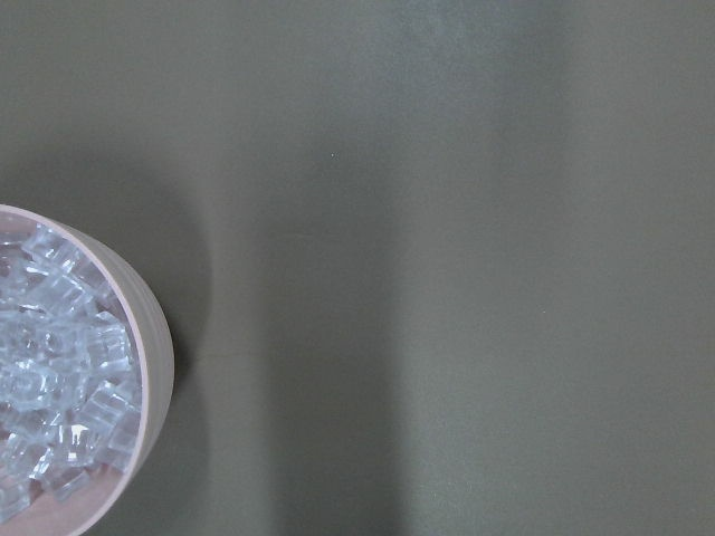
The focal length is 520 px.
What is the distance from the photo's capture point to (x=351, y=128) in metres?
0.350

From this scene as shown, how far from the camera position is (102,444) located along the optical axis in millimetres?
318

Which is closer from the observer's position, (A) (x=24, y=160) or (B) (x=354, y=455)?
(B) (x=354, y=455)

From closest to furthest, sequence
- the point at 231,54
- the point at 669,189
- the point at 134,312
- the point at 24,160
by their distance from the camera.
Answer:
the point at 134,312 < the point at 669,189 < the point at 231,54 < the point at 24,160

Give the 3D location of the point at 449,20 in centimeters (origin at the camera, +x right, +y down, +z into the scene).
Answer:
(6.0, -16.2, 33.9)

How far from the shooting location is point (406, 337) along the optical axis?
1.150ft

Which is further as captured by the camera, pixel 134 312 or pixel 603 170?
pixel 603 170

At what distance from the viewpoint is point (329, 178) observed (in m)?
0.354

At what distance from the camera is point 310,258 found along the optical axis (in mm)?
357

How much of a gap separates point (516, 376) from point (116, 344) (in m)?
0.257

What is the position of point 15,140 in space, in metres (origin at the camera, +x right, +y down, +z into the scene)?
(-0.257, -0.094, 0.385)

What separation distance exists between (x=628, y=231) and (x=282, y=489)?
292mm

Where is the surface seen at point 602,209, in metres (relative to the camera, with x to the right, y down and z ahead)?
(0.156, -0.036, 0.330)

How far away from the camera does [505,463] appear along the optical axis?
1.130 feet

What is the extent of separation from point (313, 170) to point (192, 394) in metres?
0.183

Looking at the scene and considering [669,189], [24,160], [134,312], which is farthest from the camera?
[24,160]

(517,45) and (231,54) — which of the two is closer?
(517,45)

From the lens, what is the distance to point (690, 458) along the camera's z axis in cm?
32.8

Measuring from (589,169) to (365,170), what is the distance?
0.144m

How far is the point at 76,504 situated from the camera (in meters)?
0.322

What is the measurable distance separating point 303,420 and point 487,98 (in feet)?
0.825

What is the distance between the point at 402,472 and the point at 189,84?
1.015 feet

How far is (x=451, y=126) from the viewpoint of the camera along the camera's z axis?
34.1 cm
